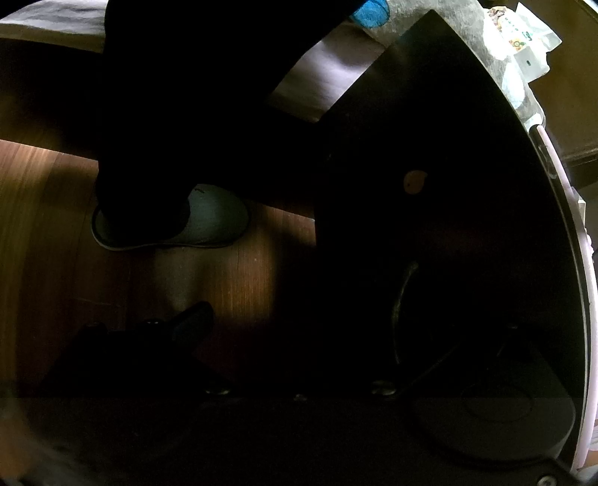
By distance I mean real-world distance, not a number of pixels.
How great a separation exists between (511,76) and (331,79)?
285mm

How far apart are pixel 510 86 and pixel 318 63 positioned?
0.300 m

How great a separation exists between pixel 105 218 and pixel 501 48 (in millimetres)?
626

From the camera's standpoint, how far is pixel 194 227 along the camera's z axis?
388mm

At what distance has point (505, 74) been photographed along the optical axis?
262 mm

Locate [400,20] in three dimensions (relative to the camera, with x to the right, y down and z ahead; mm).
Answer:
(104, -239, 210)

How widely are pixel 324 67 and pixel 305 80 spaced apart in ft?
0.084

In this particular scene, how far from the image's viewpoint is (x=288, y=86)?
0.272 m

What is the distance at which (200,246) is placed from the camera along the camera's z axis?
0.414 metres

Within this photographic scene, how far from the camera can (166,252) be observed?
394mm

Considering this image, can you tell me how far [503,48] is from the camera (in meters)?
0.236

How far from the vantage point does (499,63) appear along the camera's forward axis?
250 millimetres

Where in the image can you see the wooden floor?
(49, 224)

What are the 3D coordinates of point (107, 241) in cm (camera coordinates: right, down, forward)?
(-29.2, -0.4, 34.2)

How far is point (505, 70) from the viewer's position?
0.258 m
